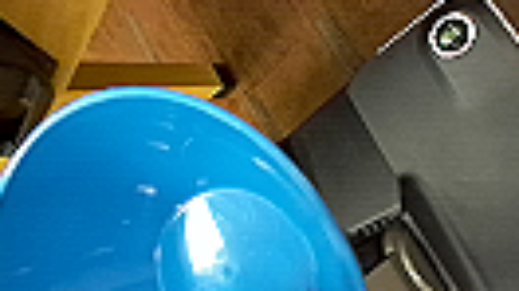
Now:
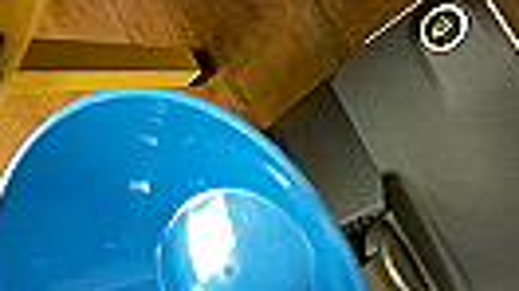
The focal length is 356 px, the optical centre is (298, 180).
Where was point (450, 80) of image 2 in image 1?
[461, 85]
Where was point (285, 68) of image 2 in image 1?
[302, 80]
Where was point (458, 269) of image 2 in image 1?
[475, 267]
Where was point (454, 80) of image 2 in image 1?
[464, 84]
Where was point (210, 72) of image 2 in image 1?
[231, 85]
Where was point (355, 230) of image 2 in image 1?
[374, 231]
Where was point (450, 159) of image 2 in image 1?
[464, 160]
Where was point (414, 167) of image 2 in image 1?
[429, 169]
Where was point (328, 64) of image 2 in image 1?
[344, 74]
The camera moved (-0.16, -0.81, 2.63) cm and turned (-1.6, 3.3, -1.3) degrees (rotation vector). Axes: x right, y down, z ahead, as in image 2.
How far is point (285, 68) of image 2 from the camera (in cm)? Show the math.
Match in image 1: (302, 80)
Lens distortion: small
With the camera's turn undone = (302, 80) rotated by (1.6, -3.3, 1.3) degrees = (284, 69)
Shift in x = 284 - 285 = -1 px, too small to triangulate
Depth ≈ 91.3 cm
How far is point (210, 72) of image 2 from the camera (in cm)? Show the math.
Match in image 1: (231, 85)
Lens distortion: small
With the camera's turn undone = (231, 85) rotated by (1.6, -3.3, 1.3) degrees = (211, 71)
Shift in x = 211 - 210 = 1 px, too small to triangulate
Depth ≈ 105.0 cm
